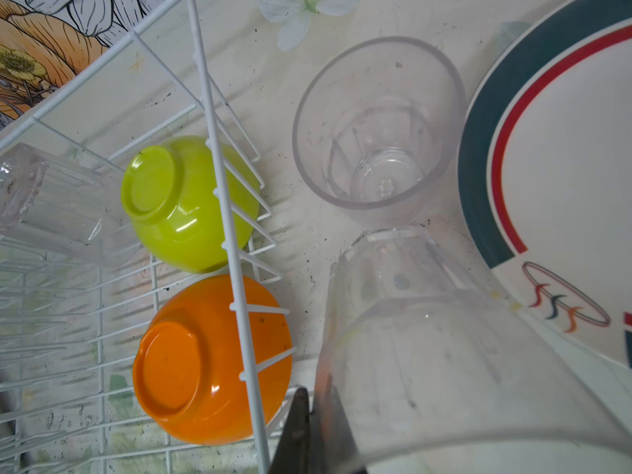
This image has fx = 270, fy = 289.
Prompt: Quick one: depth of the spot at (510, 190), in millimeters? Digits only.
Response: 157

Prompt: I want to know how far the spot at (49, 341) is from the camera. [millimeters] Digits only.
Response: 332

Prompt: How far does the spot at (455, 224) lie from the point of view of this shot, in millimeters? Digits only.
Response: 191

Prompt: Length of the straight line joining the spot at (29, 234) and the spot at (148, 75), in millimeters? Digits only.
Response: 246

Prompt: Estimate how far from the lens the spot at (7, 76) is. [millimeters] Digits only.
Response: 434

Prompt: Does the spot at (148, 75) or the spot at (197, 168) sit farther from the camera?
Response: spot at (148, 75)

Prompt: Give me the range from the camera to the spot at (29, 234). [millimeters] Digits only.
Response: 208

